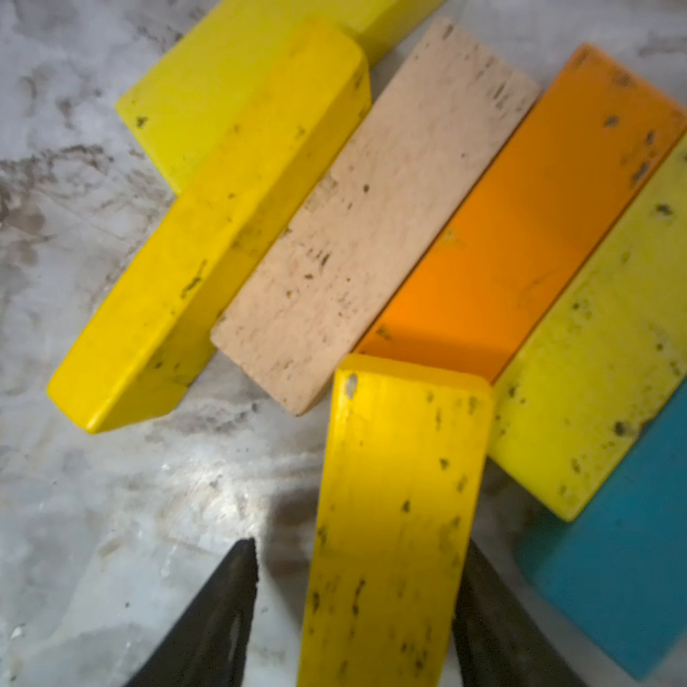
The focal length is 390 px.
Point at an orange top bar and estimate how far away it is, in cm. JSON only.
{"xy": [601, 130], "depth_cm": 8.3}
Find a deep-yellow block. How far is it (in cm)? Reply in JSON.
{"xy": [135, 359], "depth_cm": 7.7}
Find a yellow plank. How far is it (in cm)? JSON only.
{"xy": [177, 110], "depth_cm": 9.2}
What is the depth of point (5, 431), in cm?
11.2
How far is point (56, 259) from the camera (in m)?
0.11
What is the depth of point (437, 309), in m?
0.09
